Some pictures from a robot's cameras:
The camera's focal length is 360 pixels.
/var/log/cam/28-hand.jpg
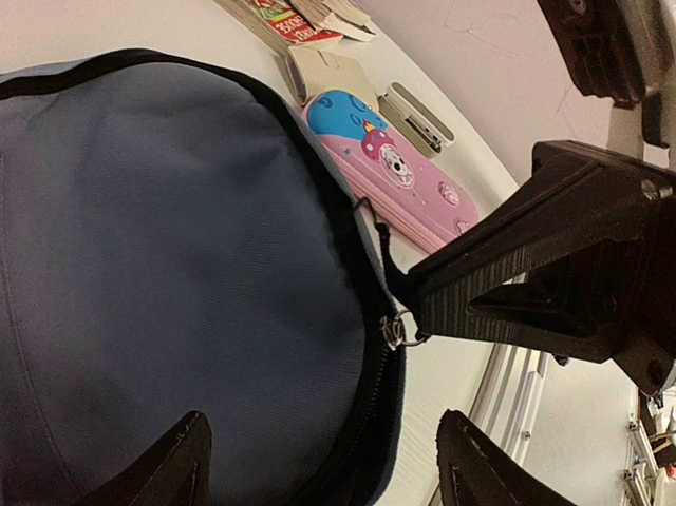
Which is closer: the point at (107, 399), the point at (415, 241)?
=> point at (107, 399)
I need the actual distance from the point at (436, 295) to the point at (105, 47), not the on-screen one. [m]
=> 0.338
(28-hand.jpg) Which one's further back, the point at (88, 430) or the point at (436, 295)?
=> point at (88, 430)
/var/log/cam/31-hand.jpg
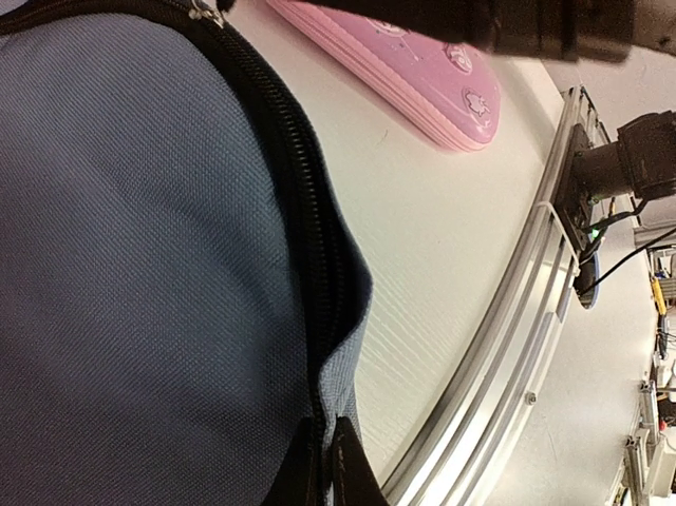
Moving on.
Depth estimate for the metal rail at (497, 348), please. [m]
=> 0.240
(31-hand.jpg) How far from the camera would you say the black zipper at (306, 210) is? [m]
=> 0.138
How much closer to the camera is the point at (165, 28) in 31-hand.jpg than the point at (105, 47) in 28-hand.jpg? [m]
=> 0.115
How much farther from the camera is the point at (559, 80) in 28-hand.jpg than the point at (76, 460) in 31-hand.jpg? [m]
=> 0.369
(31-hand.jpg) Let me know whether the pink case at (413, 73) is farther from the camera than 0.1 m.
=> yes
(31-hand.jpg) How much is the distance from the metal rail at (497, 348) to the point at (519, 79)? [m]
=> 0.315
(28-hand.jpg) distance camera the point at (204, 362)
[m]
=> 0.170
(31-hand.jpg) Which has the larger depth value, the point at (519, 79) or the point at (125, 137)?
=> point at (519, 79)
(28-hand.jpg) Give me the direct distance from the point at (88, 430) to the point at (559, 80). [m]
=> 0.710
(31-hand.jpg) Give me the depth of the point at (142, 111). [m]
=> 0.131
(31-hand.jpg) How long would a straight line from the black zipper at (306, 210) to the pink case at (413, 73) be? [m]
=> 0.128
